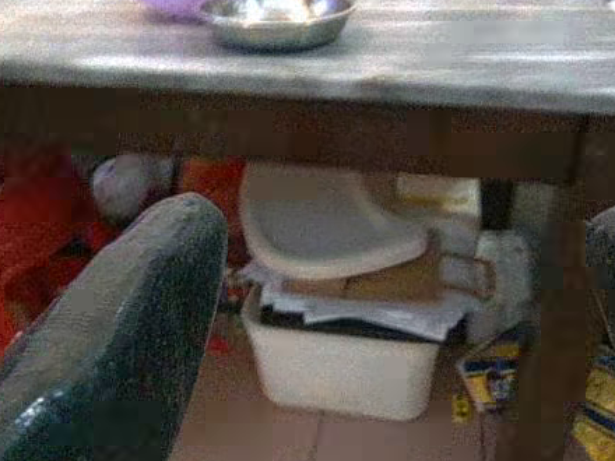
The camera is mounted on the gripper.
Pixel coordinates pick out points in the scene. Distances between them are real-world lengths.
straight-line distance the spot at pixel (281, 442) to the spot at pixel (338, 38): 749 millimetres
straight-line distance the spot at pixel (498, 358) to the spot at pixel (139, 254): 896 millimetres
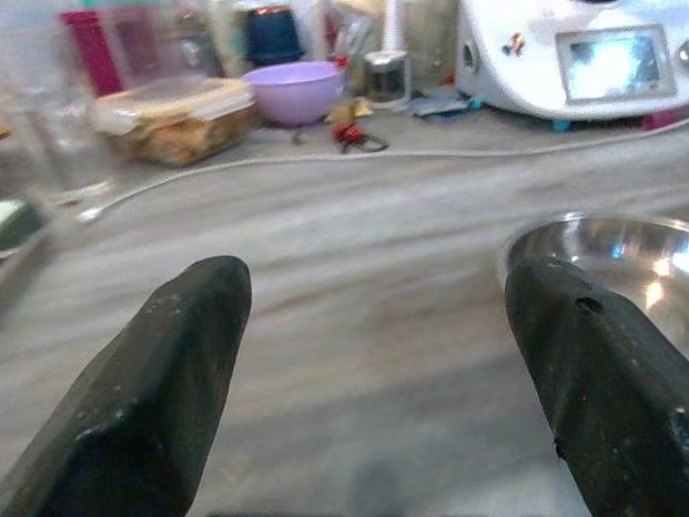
straight-line distance the spot at pixel (483, 137) to the spot at pixel (318, 274): 294 millimetres
straight-line distance the spot at pixel (462, 408) to the spot at pixel (462, 189): 223 millimetres
